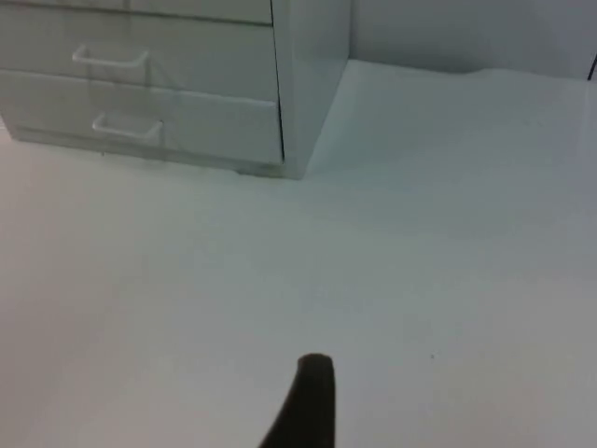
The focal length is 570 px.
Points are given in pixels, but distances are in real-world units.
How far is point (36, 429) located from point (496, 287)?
0.384 metres

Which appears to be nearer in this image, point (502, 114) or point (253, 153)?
point (253, 153)

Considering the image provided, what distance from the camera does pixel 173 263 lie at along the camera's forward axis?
1.730 feet

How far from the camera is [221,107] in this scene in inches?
21.70

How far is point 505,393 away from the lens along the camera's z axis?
427mm

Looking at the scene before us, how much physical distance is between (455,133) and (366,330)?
289 mm

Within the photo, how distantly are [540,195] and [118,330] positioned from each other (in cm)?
42.1

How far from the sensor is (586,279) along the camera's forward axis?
497mm

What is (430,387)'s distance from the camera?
43.3 centimetres

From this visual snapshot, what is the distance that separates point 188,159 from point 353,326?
27.2 centimetres

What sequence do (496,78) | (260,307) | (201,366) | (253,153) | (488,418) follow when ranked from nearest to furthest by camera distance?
(488,418) < (201,366) < (260,307) < (253,153) < (496,78)

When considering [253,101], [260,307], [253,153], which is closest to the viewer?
[260,307]

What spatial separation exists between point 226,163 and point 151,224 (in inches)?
4.15

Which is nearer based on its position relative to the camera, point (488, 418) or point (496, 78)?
point (488, 418)

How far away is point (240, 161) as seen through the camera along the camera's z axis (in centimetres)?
60.0

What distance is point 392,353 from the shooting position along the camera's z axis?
1.489ft

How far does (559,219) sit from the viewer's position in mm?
547

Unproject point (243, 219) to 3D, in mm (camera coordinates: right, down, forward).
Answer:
(-53, -20, 564)

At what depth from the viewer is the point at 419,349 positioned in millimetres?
455

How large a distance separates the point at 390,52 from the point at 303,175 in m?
0.253

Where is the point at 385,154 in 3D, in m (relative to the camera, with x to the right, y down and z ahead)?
(0.097, -0.094, 0.625)

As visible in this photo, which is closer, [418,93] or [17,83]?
[17,83]

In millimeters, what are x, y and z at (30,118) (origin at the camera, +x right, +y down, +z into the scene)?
(-293, -134, 630)
